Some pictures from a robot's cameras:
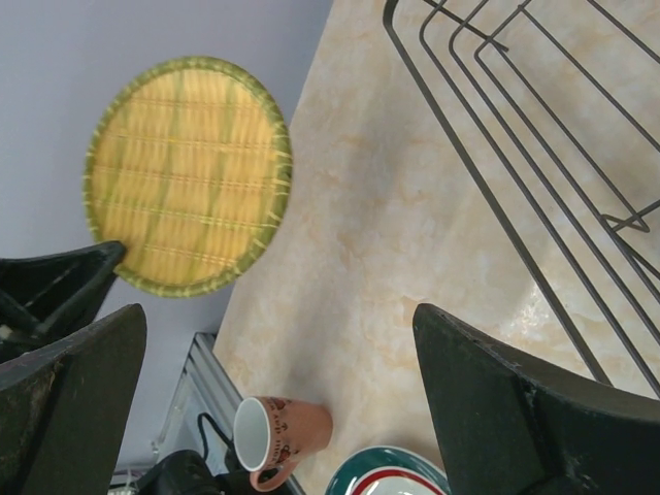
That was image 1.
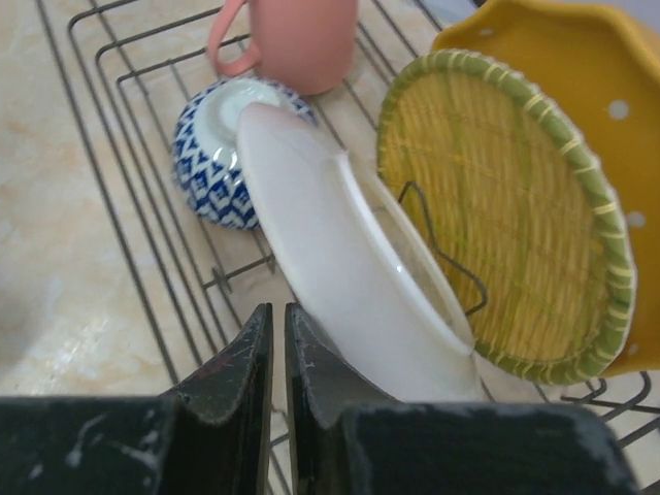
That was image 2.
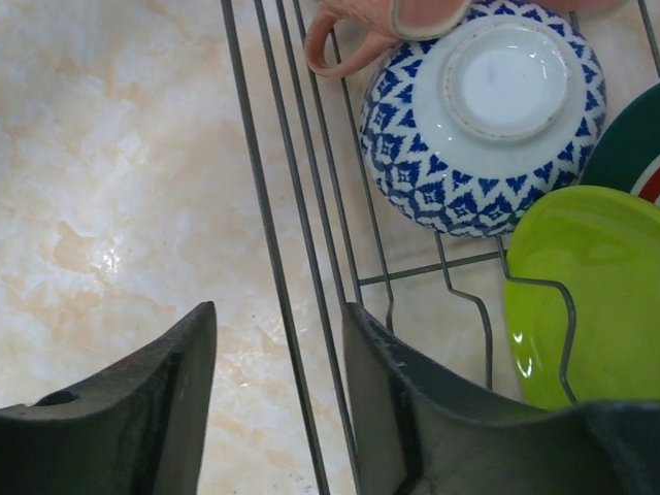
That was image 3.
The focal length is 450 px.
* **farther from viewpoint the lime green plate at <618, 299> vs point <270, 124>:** point <270, 124>
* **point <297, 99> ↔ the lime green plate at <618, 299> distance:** 194 millimetres
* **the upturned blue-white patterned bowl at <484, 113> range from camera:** 185 millimetres
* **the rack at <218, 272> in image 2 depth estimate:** 322 millimetres
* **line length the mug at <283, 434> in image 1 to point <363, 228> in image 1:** 225 millimetres
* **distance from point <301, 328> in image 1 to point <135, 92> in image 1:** 323 millimetres
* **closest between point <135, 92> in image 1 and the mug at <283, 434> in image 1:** point <135, 92> in image 1
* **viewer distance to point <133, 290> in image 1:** 665 millimetres
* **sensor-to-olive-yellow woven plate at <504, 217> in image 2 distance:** 227 millimetres
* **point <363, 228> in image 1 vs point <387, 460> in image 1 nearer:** point <387, 460> in image 1
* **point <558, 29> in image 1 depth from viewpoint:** 362 millimetres
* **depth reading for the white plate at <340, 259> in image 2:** 153 millimetres
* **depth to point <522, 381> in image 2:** 312 millimetres
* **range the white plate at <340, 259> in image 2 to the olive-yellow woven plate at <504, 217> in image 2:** 112 millimetres
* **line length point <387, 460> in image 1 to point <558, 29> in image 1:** 380 millimetres
